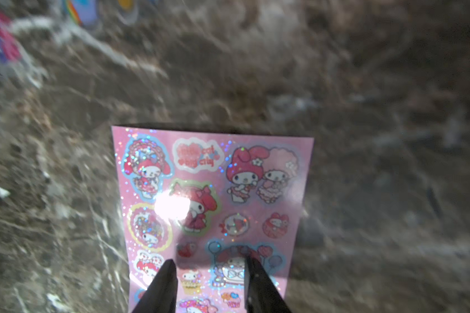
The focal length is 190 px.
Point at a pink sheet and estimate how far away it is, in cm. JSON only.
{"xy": [212, 191], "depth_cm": 8.9}
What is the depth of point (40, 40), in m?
0.083
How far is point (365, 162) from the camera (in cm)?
7.4
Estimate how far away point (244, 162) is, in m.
0.082
